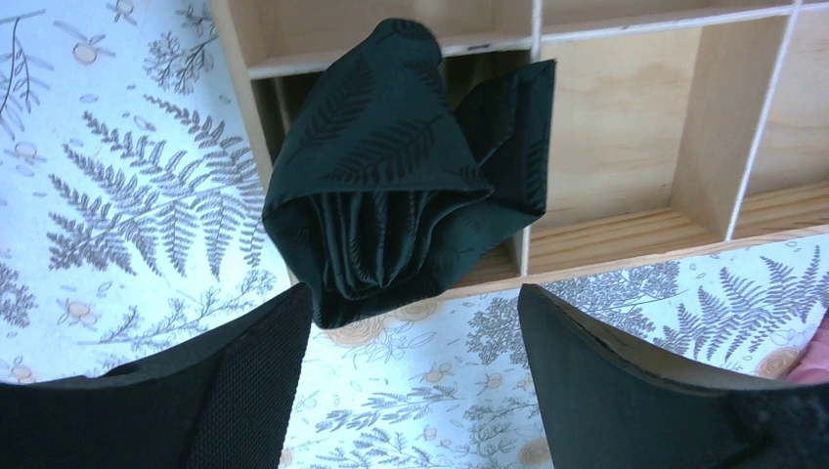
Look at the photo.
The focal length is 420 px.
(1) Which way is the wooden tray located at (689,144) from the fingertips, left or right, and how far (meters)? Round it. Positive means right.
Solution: 0.15
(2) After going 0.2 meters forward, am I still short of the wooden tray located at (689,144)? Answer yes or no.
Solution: No
